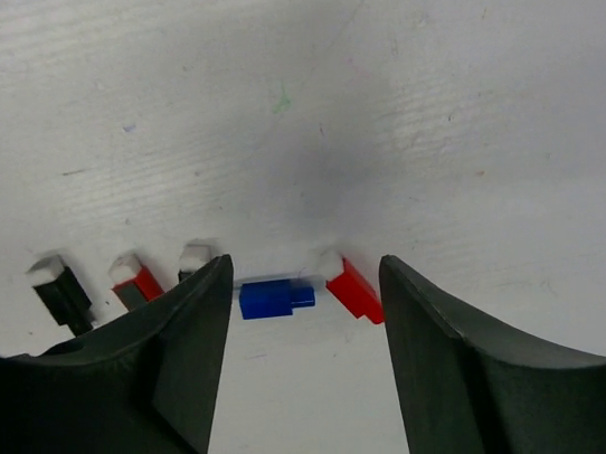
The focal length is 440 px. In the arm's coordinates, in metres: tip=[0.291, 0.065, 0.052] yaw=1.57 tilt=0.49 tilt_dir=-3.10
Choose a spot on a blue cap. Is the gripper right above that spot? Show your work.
Blue cap: at (267, 298)
Spot straight below the gripper: (308, 199)
Error right in the picture ≈ -0.018 m
Error up in the picture ≈ -0.043 m
Picture right, in the arm's axes = (cos(yaw), sin(yaw)) = (cos(1.57), sin(1.57)) = (0.001, 1.000)
Picture up, in the arm's axes = (-sin(yaw), cos(yaw)) = (-1.000, 0.001)
Move = error right * picture right + error up * picture up = -0.018 * (0.001, 1.000) + (-0.043) * (-1.000, 0.001) = (0.043, -0.018) m
Goal = tip + move = (0.291, 0.065) + (0.043, -0.018) = (0.334, 0.047) m
Length of the move = sqrt(0.043^2 + (-0.018)^2) = 0.047 m
Lined up (within 0.02 m)? 0.047 >= 0.02, so no
